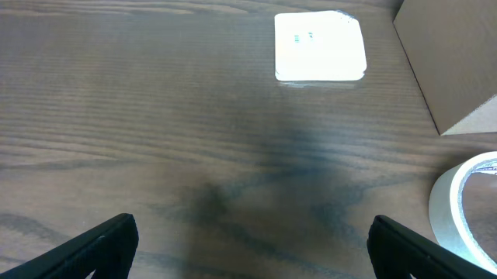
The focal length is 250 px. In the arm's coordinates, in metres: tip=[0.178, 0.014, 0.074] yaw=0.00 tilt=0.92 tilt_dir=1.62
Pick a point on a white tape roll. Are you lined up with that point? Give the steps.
White tape roll: at (449, 225)
Spot straight below the gripper: (256, 245)
Error right in the picture ≈ 0.120 m
Error up in the picture ≈ 0.009 m
Picture right, in the arm's axes = (cos(yaw), sin(yaw)) = (cos(0.00), sin(0.00)) = (1.000, 0.000)
Picture up, in the arm's axes = (-sin(yaw), cos(yaw)) = (0.000, 1.000)
Move = error right × picture right + error up × picture up = 0.120 × (1.000, 0.000) + 0.009 × (0.000, 1.000) = (0.120, 0.009) m
Goal = tip + move = (0.178, 0.014) + (0.120, 0.009) = (0.298, 0.023) m
Length of the move = √(0.120² + 0.009²) = 0.120 m
Lined up (within 0.02 m)? 0.120 ≥ 0.02, so no
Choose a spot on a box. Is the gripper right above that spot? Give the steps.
Box: at (446, 28)
Spot straight below the gripper: (256, 245)
Error right in the picture ≈ 0.143 m
Error up in the picture ≈ 0.144 m
Picture right, in the arm's axes = (cos(yaw), sin(yaw)) = (cos(0.00), sin(0.00)) = (1.000, 0.000)
Picture up, in the arm's axes = (-sin(yaw), cos(yaw)) = (0.000, 1.000)
Move = error right × picture right + error up × picture up = 0.143 × (1.000, 0.000) + 0.144 × (0.000, 1.000) = (0.143, 0.144) m
Goal = tip + move = (0.178, 0.014) + (0.143, 0.144) = (0.321, 0.158) m
Length of the move = √(0.143² + 0.144²) = 0.203 m
Lined up (within 0.02 m)? 0.203 ≥ 0.02, so no
